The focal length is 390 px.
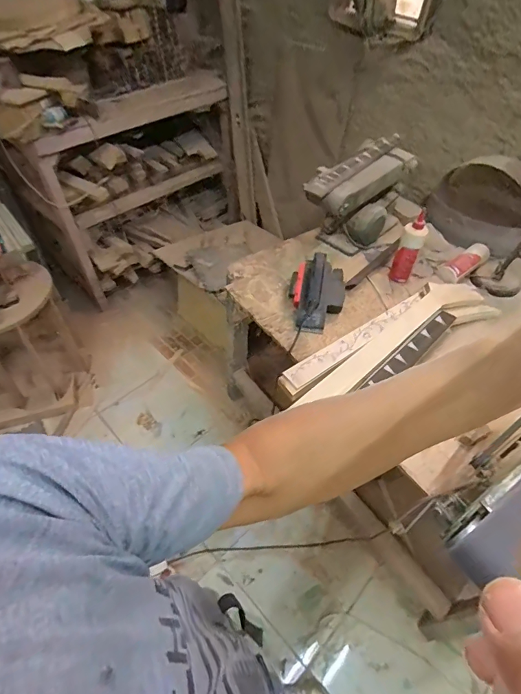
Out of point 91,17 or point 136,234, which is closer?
point 91,17

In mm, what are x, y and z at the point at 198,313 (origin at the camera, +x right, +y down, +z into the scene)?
(-314, -168, 1948)

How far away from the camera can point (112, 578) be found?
20.9 cm

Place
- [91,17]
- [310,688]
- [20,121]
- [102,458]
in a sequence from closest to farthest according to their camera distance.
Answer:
[102,458]
[310,688]
[20,121]
[91,17]

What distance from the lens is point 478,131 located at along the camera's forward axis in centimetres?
139.7

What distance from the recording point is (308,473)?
33.2cm

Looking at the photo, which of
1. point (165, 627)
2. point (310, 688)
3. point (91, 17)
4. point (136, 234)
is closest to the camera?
point (165, 627)

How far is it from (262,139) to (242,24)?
1.561 ft

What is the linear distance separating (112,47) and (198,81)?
0.384m

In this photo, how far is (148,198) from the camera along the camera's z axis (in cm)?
188.7

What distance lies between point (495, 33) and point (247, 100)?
110.7cm

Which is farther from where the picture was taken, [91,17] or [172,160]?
[172,160]

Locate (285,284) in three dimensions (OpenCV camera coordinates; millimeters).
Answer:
(77, -192, 1181)

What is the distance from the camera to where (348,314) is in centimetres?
110.5

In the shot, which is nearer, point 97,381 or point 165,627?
point 165,627

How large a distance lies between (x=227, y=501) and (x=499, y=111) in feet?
5.279

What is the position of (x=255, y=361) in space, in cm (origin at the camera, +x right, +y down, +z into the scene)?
(-2.6, 7.1, 195.9)

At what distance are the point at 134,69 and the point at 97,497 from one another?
1.896m

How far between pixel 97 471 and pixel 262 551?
124.6cm

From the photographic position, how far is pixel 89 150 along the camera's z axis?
4.973ft

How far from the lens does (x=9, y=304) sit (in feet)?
4.205

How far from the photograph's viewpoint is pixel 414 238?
107.3 centimetres

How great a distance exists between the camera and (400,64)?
1.383 m
